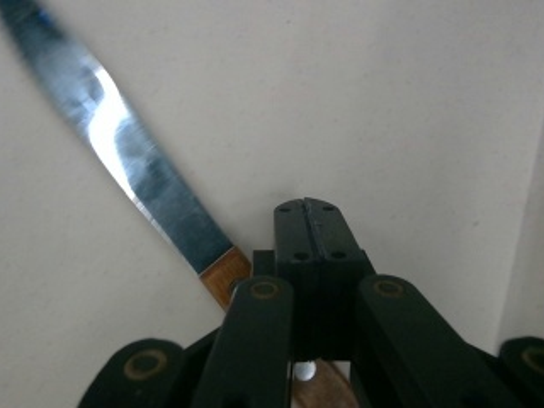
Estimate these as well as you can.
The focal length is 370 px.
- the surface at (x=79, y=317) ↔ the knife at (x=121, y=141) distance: 5 cm.
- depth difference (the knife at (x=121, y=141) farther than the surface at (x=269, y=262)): 2 cm.
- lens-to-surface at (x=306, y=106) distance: 12 cm.
